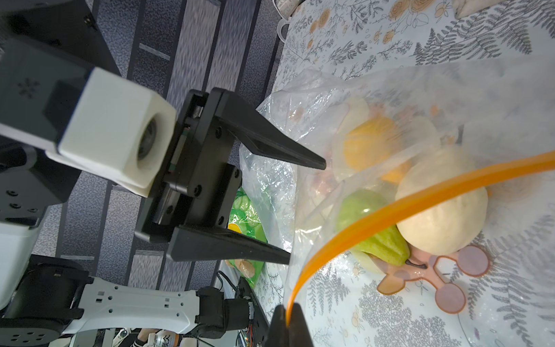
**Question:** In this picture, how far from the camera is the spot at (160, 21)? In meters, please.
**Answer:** 0.611 m

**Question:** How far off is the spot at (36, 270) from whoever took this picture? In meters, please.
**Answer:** 0.315 m

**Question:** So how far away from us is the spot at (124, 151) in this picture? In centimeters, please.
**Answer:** 8.2 cm

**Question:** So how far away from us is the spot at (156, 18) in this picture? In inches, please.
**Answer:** 23.9 in

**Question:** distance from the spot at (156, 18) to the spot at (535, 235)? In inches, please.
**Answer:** 30.8 in

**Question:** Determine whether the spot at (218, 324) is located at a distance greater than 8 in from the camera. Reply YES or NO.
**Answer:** YES

